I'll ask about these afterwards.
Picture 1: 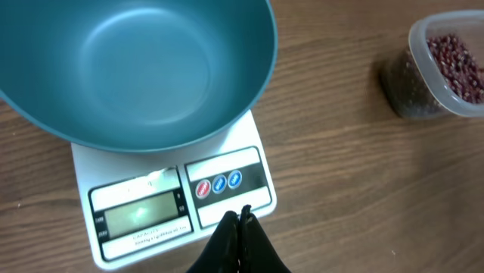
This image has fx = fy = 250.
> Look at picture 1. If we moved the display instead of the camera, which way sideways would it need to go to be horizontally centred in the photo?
Right.
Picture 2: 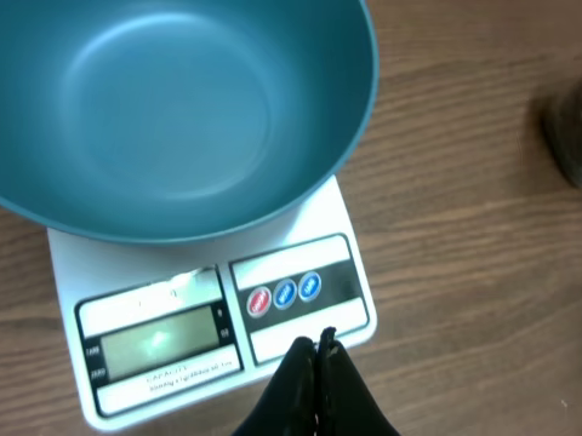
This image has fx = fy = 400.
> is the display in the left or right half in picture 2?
Left.
